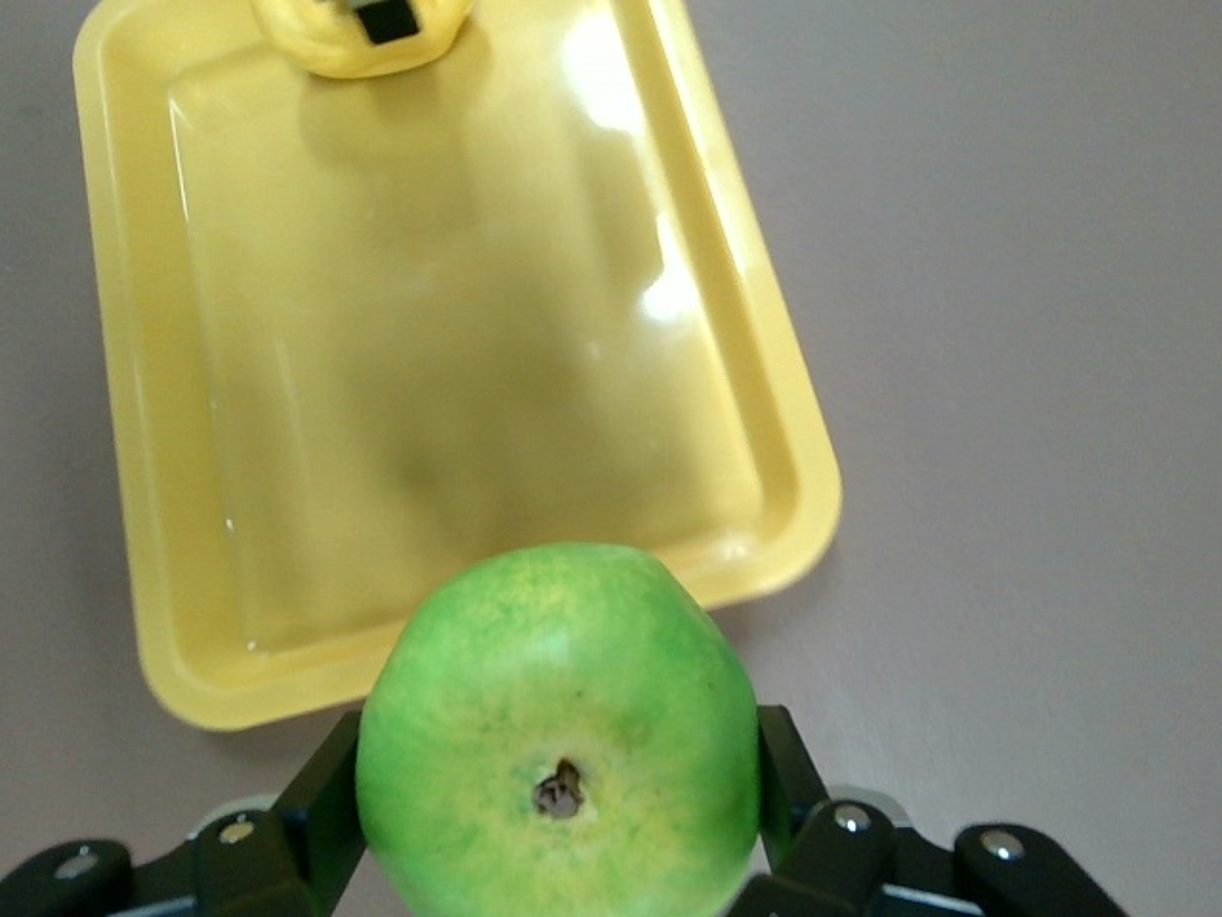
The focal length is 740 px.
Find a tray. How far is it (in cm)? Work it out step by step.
Position in the image: (442, 344)
Opposite edges: (108, 372), (782, 296)
Size in pixels = √((782 − 108)² + (372 − 296)²) = 678 px
True size ≈ 26.2 cm
Distance = focal length × true size / size in pixels = 740 × 26.2 / 678 = 28.6 cm
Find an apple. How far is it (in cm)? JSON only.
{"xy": [558, 755], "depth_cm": 11.4}
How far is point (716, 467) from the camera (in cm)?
28.6
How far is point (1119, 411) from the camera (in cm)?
27.6
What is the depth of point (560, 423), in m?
0.297
